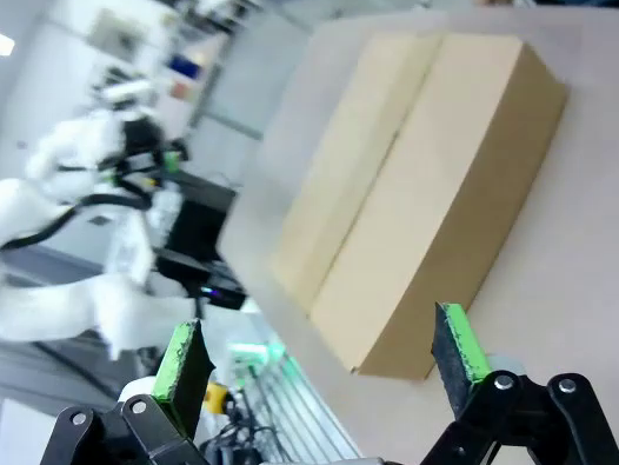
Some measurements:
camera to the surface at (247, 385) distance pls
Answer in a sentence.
It's about 905 millimeters away.
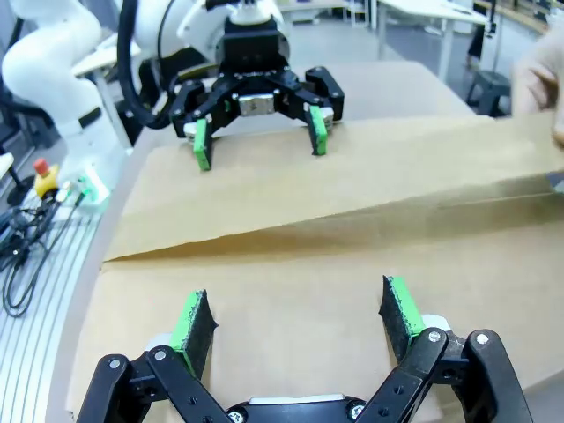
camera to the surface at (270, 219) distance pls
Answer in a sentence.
It's about 200 millimeters away.
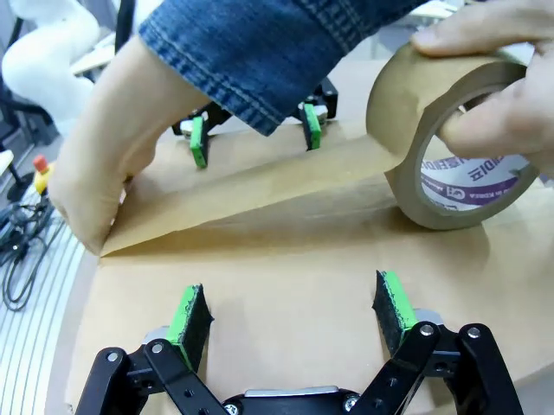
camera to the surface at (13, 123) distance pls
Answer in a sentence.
It's about 2398 millimeters away.
